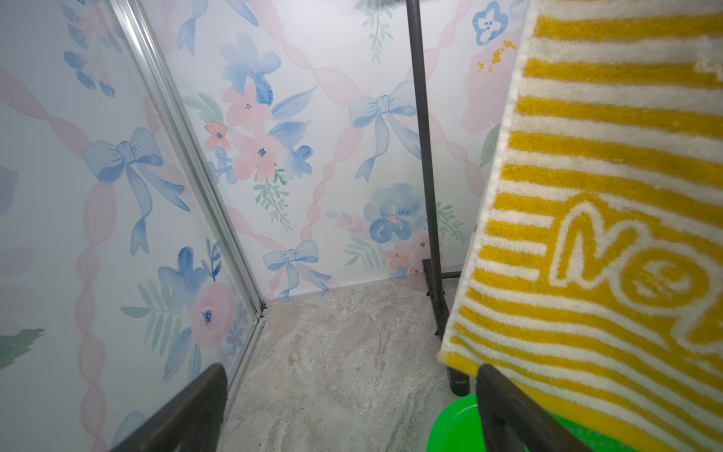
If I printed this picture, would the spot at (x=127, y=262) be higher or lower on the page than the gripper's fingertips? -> Higher.
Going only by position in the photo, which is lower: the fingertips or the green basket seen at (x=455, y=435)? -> The green basket seen at (x=455, y=435).
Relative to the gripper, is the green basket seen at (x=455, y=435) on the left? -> No.
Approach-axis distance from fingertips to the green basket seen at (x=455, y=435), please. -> 75 mm.
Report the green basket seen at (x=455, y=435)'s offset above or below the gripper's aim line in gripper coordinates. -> 194 mm down.
